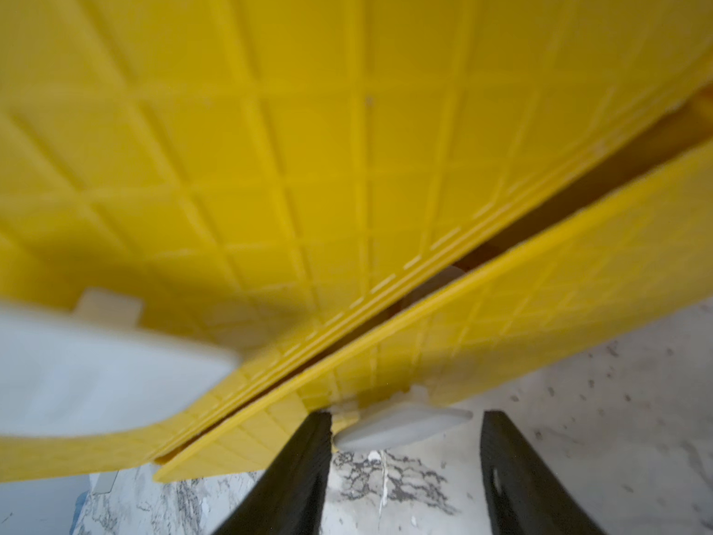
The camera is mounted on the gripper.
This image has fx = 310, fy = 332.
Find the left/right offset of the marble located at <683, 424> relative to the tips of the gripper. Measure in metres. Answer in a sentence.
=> The off-center distance of the marble located at <683, 424> from the gripper centerline is 0.076 m right.
